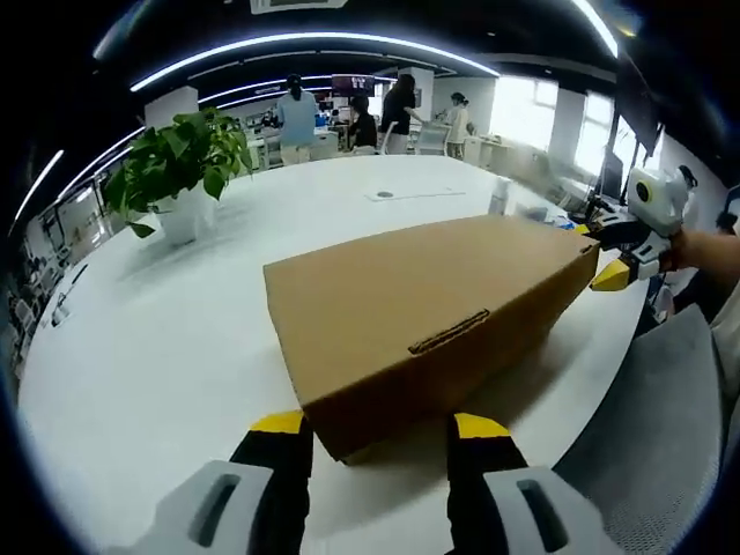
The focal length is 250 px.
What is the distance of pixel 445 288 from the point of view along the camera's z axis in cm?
11.4

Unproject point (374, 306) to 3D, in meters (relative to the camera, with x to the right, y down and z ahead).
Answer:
(-0.003, 0.003, 0.105)

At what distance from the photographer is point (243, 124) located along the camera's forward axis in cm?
369.1

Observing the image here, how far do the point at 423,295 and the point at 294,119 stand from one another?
2761mm

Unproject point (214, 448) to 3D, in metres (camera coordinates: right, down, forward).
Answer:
(-0.149, 0.131, 0.150)

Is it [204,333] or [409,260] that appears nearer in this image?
[409,260]

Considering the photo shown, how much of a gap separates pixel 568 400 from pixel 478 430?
0.664ft

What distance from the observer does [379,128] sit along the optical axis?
216.7cm

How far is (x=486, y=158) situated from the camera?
368.8 centimetres

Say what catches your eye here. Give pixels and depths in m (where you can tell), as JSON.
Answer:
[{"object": "brown cardboard shoe box", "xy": [428, 312], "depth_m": 0.098}, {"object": "potted plant", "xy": [179, 174]}, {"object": "white table", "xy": [174, 347], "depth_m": 0.220}]

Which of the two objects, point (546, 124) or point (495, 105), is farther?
point (495, 105)

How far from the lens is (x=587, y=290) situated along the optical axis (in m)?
0.333

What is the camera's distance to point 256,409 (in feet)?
0.607

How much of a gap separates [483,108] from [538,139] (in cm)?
135.5

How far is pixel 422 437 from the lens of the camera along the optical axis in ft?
0.583

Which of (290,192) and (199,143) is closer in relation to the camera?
(199,143)

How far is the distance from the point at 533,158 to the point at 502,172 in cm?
72.6

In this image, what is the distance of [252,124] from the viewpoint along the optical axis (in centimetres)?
378.1
